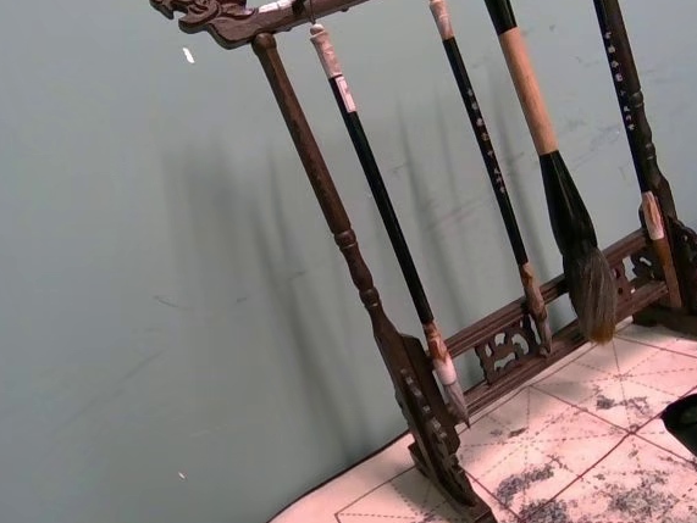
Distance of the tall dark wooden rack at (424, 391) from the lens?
0.265 m
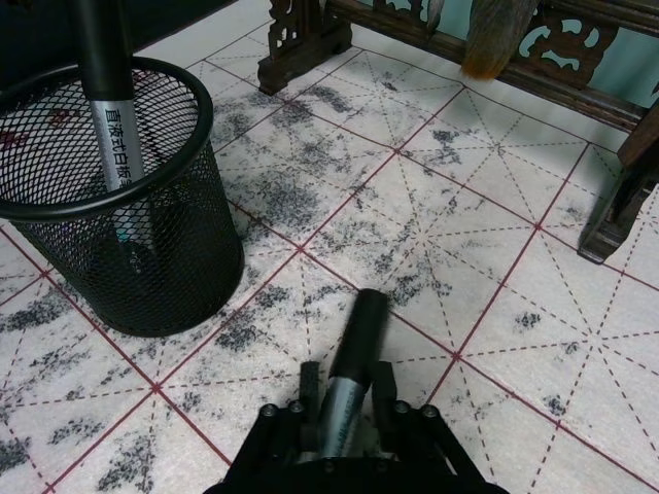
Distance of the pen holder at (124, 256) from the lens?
0.147 m
